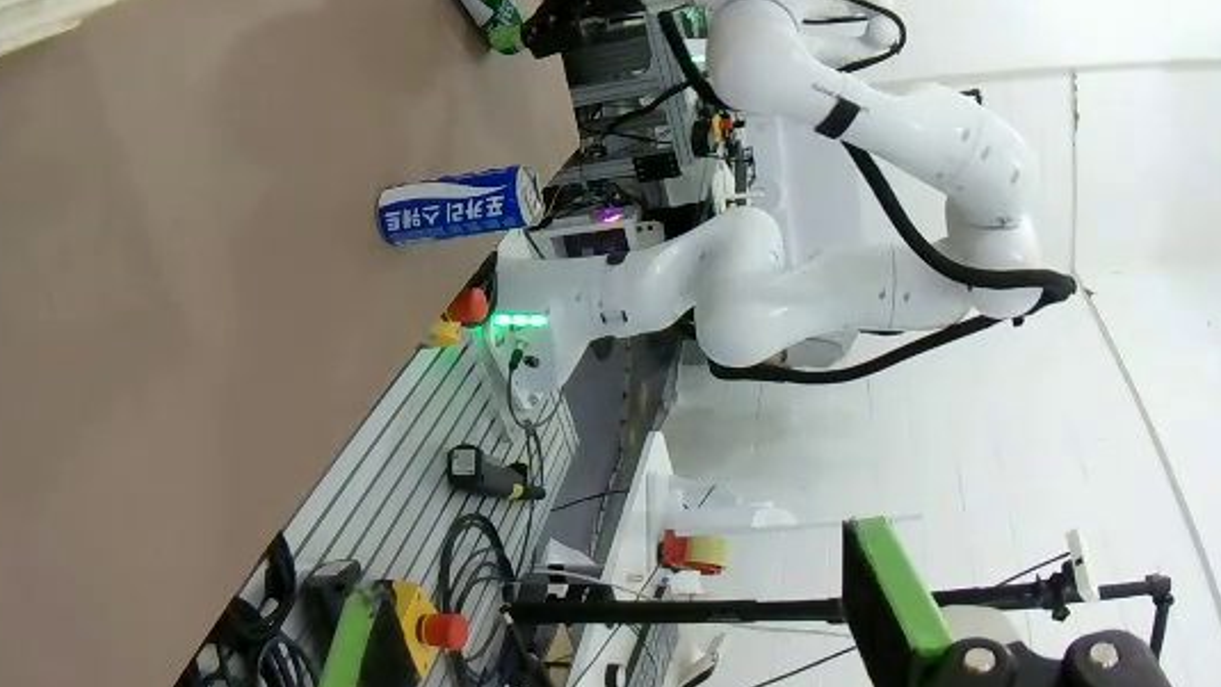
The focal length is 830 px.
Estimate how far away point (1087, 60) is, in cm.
314.3
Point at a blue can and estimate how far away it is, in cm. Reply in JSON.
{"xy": [482, 201], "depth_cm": 66.5}
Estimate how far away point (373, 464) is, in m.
0.891
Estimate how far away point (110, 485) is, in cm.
41.3
